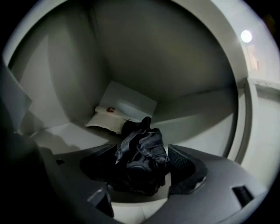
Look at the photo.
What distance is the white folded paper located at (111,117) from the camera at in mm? 227
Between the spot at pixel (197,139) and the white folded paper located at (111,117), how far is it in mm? 264
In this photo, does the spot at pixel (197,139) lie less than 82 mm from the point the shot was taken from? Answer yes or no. no
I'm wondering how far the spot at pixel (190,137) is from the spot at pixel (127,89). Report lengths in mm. 340
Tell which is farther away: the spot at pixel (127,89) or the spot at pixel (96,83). spot at pixel (127,89)
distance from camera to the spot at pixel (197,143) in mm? 113
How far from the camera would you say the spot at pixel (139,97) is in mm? 357
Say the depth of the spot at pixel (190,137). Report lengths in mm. 136
